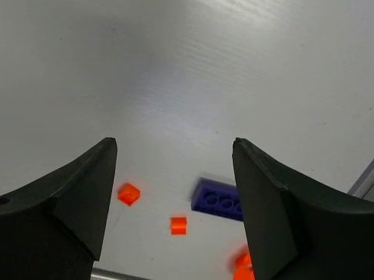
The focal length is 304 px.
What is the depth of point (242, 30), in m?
0.238
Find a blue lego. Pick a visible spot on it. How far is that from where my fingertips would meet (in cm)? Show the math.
Where the fingertips would meet: at (173, 143), depth ≈ 14.9 cm
Blue lego: at (218, 199), depth ≈ 29.2 cm
Ahead = object depth - fingertip depth = 29.2 - 14.9 = 14.3 cm
Right of the fingertips ≈ 4.1 cm
Down from the fingertips ≈ 7.5 cm
Straight-line distance = √(ahead² + right² + down²) = √(14.3² + 4.1² + 7.5²) = 16.7 cm
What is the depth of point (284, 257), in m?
0.079
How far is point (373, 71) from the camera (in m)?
0.261
